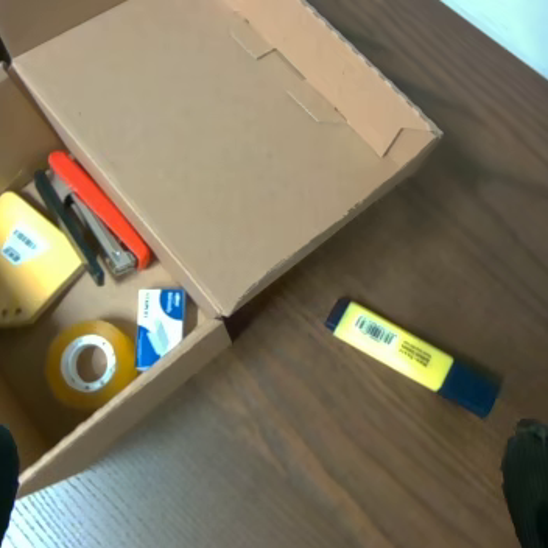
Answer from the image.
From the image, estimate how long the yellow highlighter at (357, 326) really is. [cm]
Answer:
11.5 cm
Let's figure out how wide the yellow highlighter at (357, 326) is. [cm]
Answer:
2.4 cm
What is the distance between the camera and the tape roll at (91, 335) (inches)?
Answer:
12.7 in
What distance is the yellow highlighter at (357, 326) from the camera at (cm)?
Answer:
32.8 cm
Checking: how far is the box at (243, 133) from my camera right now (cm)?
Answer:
27.9 cm
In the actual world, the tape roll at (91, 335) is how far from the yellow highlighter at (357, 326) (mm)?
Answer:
171 mm
